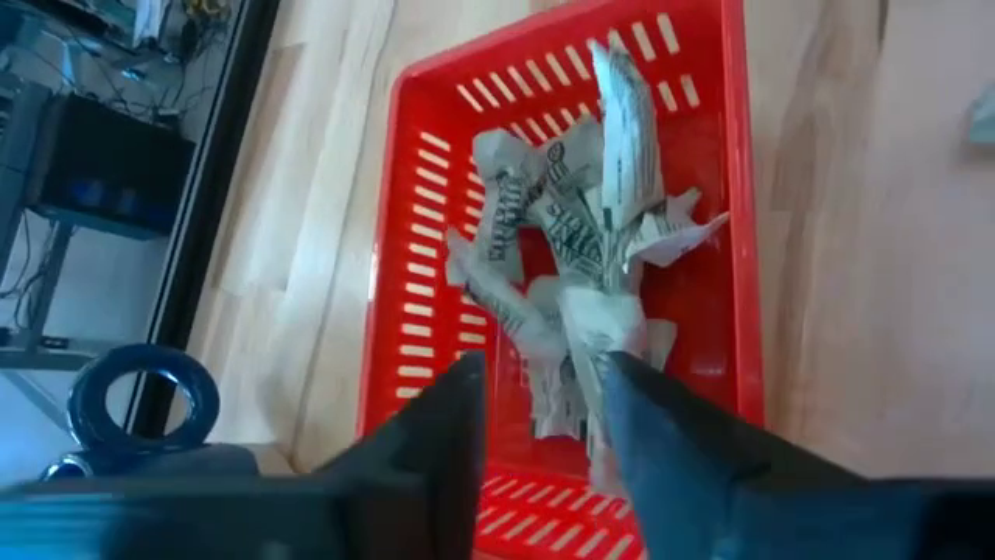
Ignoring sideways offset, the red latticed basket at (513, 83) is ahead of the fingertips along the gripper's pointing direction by 8.3 centimeters.
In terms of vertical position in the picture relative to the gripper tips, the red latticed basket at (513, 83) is further up.
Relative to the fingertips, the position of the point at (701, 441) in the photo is lower.
